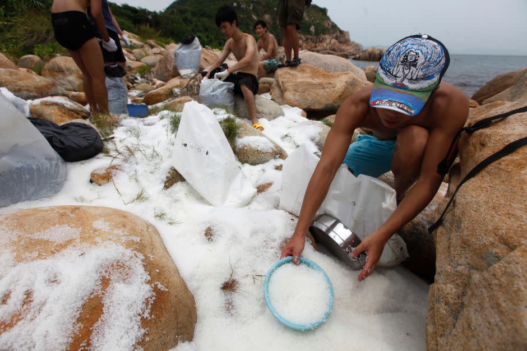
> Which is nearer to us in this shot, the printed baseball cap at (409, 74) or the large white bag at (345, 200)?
The printed baseball cap
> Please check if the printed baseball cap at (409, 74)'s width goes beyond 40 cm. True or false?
False
